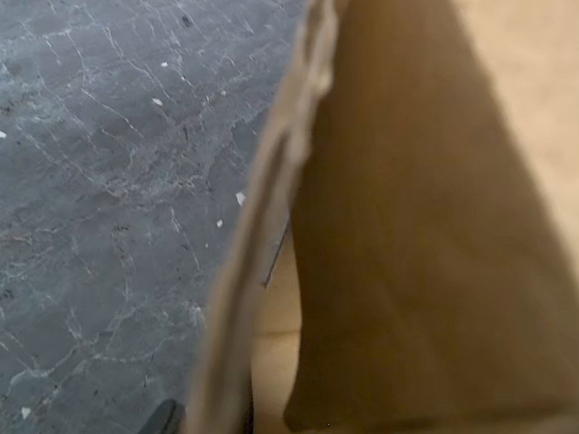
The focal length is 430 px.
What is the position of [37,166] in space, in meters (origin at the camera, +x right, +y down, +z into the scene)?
(-0.115, -0.022, 0.197)

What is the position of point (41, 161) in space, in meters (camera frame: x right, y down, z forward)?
(-0.114, -0.025, 0.199)

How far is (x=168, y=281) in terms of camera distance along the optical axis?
18.5cm

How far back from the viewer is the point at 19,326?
16.6cm

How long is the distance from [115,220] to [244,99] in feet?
0.309

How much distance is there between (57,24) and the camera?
9.41 inches

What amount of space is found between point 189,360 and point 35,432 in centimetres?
5.4

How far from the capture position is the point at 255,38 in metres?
0.266

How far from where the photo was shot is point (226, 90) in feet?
0.790

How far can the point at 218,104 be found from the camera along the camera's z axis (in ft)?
0.769

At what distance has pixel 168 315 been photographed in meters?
0.179

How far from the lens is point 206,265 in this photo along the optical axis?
0.191 metres

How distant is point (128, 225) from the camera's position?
19.3cm

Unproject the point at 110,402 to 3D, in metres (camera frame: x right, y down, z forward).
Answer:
(-0.064, 0.061, 0.161)

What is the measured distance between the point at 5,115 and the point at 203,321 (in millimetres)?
135

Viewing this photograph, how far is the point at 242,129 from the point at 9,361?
0.138m
